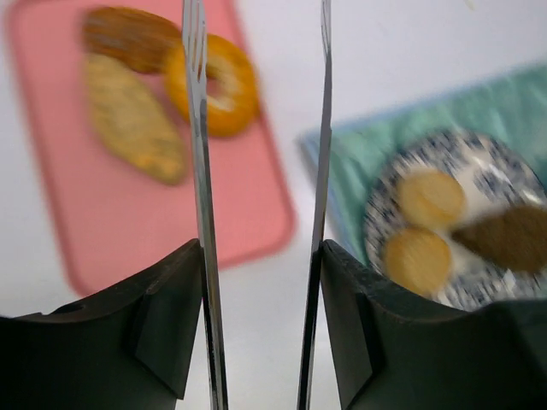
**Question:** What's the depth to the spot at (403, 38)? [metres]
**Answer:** 0.379 metres.

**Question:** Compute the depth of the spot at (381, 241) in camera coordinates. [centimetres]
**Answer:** 33.6 centimetres.

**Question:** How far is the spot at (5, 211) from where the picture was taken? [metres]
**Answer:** 0.305 metres.

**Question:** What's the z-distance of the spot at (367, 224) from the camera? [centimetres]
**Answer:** 32.8 centimetres.

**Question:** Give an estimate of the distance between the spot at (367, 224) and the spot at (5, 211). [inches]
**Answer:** 13.4 inches.

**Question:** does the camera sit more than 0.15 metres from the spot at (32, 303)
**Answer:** Yep.

